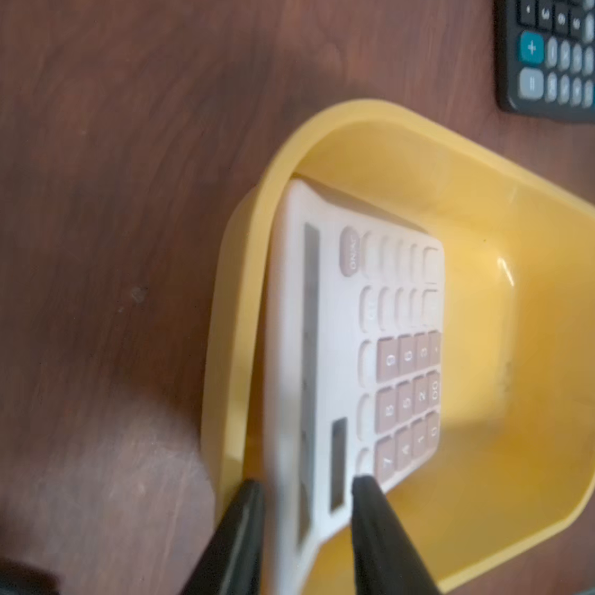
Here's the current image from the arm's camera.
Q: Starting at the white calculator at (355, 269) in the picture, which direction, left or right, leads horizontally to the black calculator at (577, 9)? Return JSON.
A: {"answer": "right"}
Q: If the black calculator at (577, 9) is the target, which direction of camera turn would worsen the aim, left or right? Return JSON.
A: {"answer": "left"}
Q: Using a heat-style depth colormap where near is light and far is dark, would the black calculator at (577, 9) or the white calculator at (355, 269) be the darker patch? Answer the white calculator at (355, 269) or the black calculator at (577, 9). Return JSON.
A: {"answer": "the black calculator"}
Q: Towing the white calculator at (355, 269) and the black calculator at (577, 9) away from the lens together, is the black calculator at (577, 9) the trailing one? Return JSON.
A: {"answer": "no"}
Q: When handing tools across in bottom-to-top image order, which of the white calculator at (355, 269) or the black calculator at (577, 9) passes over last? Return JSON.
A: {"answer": "the black calculator"}
